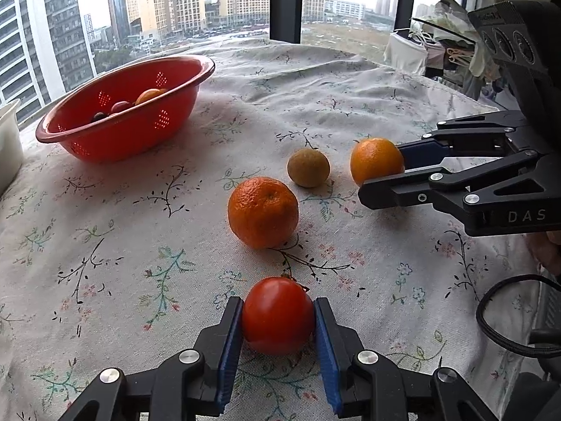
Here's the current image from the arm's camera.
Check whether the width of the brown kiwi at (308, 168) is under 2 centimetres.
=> no
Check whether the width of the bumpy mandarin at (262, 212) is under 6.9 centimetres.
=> yes
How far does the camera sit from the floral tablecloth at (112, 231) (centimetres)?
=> 17.6 centimetres
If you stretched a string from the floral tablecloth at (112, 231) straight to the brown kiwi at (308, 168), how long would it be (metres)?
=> 0.154 metres
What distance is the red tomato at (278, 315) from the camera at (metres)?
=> 0.108 metres
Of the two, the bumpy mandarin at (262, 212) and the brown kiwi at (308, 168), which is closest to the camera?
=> the bumpy mandarin
